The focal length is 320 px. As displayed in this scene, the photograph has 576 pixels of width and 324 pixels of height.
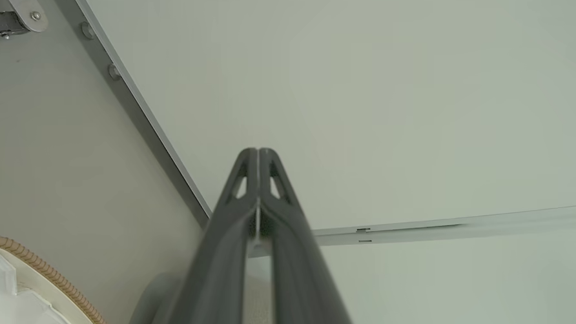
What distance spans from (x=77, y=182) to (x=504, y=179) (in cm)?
84.3

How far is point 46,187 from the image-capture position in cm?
47.8

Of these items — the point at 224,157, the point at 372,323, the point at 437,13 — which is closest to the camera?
the point at 437,13

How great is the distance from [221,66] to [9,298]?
466mm

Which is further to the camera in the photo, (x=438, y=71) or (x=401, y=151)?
(x=401, y=151)

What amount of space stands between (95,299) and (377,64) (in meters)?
0.659

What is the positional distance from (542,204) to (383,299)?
517 millimetres

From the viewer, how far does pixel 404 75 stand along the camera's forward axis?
563 millimetres

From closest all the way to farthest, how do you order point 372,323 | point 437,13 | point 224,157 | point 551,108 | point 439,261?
point 437,13 → point 551,108 → point 224,157 → point 439,261 → point 372,323

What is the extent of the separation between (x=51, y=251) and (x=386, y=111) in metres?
0.636

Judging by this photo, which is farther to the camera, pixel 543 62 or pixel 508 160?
pixel 508 160

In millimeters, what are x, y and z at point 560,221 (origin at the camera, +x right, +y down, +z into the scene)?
(597, 129, 750)

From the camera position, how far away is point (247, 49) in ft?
1.808

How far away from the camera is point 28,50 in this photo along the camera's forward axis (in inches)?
18.34

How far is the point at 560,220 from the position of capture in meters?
0.748

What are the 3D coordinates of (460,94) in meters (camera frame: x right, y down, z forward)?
(0.299, -0.119, 0.576)

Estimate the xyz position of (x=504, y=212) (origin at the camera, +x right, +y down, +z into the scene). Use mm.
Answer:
(478, 110, 756)

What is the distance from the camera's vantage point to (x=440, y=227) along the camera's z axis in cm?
83.0

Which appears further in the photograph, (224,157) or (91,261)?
(224,157)

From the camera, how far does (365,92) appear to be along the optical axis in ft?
1.943

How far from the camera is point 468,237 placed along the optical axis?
831 mm

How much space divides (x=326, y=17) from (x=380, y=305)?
909mm

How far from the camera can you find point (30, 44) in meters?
0.471
